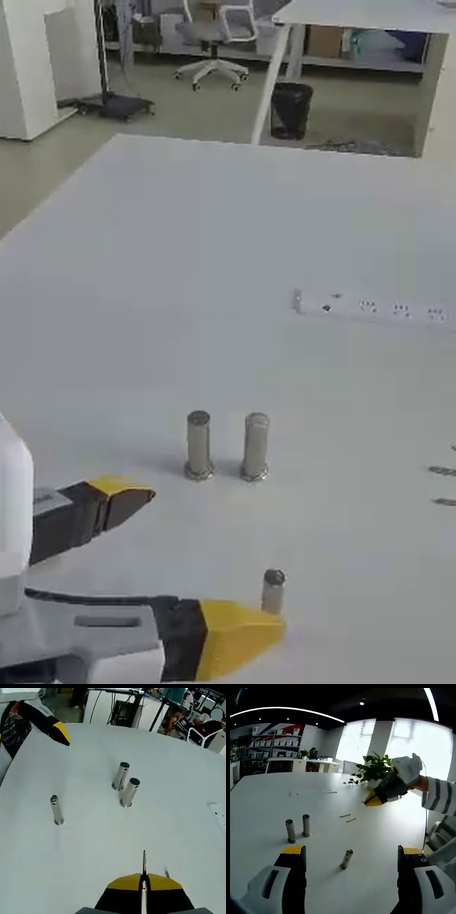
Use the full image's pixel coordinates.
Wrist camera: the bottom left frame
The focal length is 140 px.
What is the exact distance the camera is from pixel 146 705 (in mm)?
1616

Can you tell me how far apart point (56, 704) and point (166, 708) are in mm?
2965

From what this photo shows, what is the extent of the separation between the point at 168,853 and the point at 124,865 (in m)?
0.091

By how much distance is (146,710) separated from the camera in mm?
1672

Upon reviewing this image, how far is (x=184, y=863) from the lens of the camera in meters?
0.233

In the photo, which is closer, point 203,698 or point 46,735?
point 46,735

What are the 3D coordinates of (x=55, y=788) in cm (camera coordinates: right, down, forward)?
(-12.6, -2.9, 29.2)

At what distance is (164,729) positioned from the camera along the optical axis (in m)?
2.009

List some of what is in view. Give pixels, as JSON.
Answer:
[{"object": "held cotter pin", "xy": [144, 861]}]

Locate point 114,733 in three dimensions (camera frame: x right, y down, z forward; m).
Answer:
(-0.003, -0.267, 0.518)

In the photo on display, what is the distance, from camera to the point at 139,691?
490 millimetres

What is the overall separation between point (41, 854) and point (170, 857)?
0.230m

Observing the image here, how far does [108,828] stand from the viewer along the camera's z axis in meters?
0.255

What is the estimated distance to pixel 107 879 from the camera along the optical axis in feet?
0.646

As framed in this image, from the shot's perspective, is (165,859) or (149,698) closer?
(165,859)

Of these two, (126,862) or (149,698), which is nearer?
(126,862)

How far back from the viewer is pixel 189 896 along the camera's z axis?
0.617 ft

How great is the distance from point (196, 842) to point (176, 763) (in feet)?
1.030
